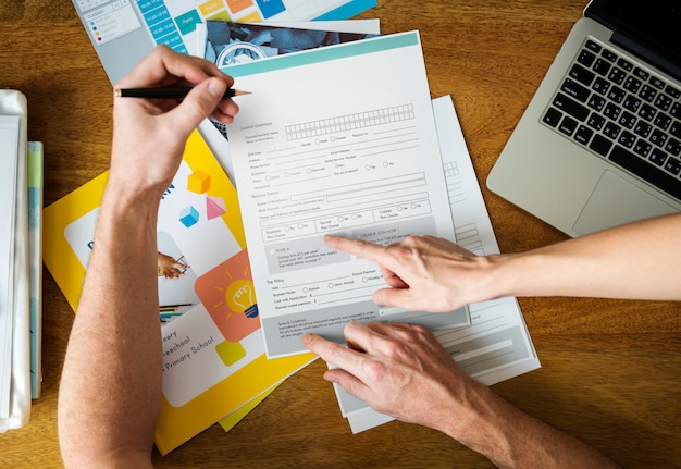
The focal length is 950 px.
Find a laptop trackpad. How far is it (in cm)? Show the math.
Position in the image: (618, 205)
Endpoints: (577, 219), (671, 206)
Apparent size = sqrt((671 - 577)**2 + (219 - 206)**2) = 95 px
Physical size ~ 9.5 cm
Depth = focal length * physical size / apparent size = 950 * 9.5 / 95 = 95.0 cm
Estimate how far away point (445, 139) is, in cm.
97.3
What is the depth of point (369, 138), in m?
0.965
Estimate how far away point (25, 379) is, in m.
0.927
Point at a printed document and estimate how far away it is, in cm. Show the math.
Position in the image: (491, 318)
Endpoints: (452, 102), (465, 370)
Apparent size = sqrt((465 - 452)**2 + (370 - 102)**2) = 268 px
Physical size ~ 27.3 cm
Depth = focal length * physical size / apparent size = 950 * 27.3 / 268 = 96.8 cm
